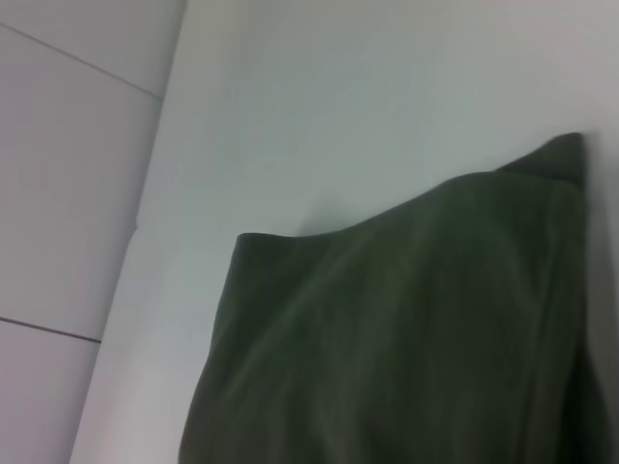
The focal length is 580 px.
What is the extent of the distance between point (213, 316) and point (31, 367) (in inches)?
14.35

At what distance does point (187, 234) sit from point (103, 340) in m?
0.24

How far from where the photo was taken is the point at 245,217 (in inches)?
20.70

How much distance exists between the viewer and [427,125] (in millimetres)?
349

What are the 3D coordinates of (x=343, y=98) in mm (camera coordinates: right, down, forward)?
(22, -104, 446)

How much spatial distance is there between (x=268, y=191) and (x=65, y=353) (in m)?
0.44

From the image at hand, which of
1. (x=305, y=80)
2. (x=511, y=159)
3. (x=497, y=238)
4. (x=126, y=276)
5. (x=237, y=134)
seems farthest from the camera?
(x=126, y=276)

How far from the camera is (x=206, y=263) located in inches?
22.51

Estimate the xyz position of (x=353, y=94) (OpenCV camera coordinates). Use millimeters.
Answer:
(29, -104, 435)

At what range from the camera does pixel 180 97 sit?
0.85 m

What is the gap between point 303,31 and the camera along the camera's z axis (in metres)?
0.55

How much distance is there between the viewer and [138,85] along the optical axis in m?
0.92

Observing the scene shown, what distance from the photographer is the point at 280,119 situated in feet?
1.74

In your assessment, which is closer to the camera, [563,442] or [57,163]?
[563,442]

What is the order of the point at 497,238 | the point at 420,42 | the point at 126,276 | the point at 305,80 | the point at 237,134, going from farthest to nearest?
the point at 126,276
the point at 237,134
the point at 305,80
the point at 420,42
the point at 497,238

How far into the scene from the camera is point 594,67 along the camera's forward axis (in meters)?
0.26

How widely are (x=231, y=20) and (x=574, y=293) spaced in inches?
25.55

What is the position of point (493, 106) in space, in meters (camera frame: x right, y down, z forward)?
(0.093, -0.067, 0.307)

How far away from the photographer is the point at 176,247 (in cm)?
65.8

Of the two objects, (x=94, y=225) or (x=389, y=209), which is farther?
(x=94, y=225)

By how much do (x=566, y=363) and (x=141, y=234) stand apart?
0.67 meters

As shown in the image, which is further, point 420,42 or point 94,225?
point 94,225

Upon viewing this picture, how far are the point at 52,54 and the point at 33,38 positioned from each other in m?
0.03
